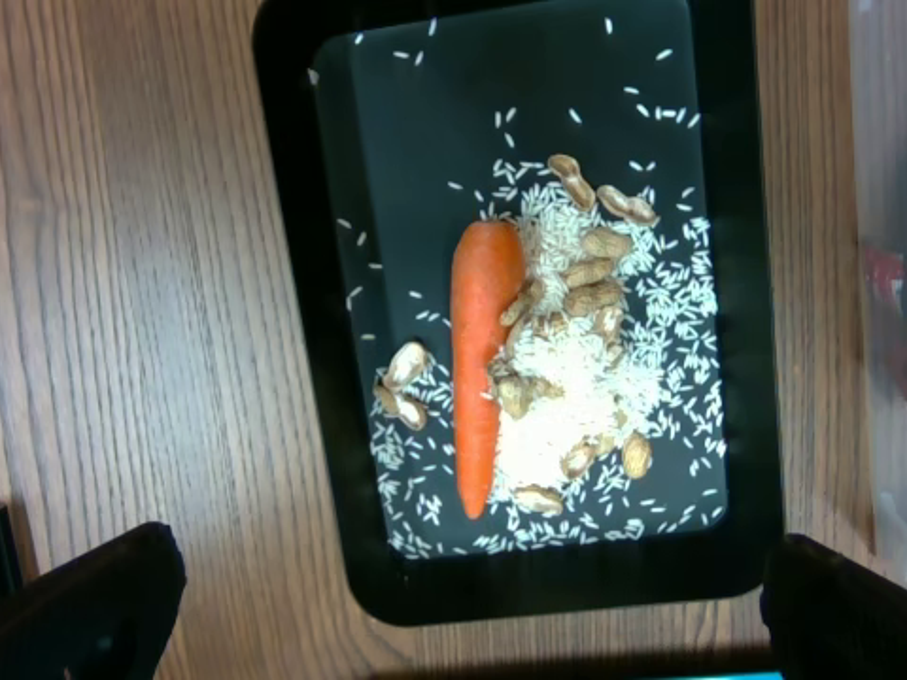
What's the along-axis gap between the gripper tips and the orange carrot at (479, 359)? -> The orange carrot at (479, 359): 16.2cm.
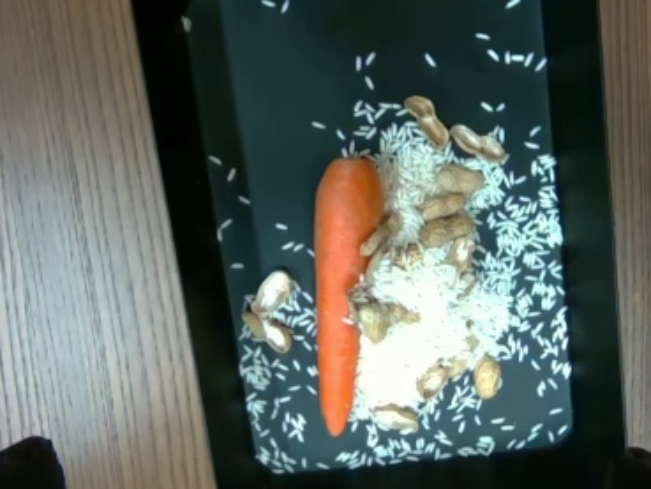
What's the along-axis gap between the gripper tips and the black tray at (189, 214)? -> The black tray at (189, 214): 19.1cm.
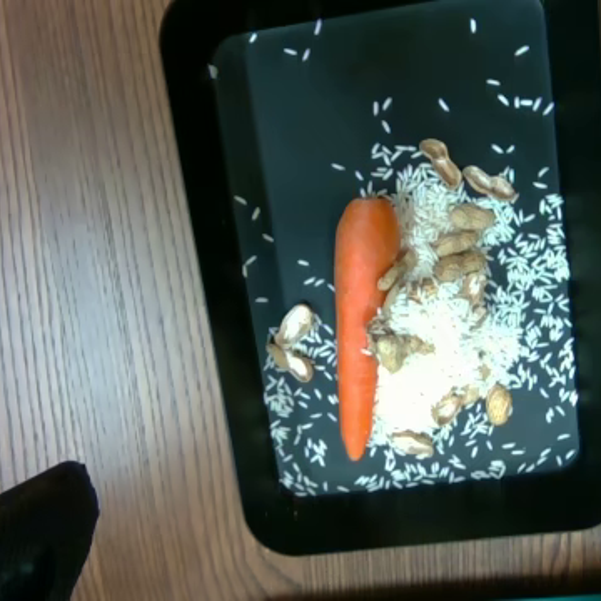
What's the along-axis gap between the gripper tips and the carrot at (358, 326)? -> The carrot at (358, 326): 16.1cm.
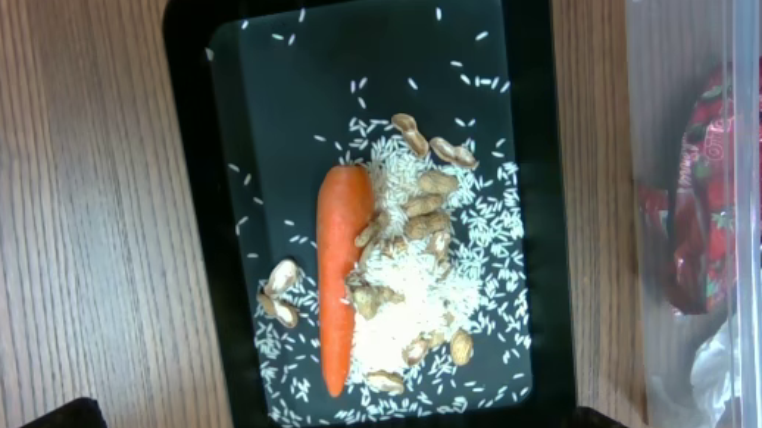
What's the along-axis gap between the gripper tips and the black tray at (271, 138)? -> The black tray at (271, 138): 20.8cm.
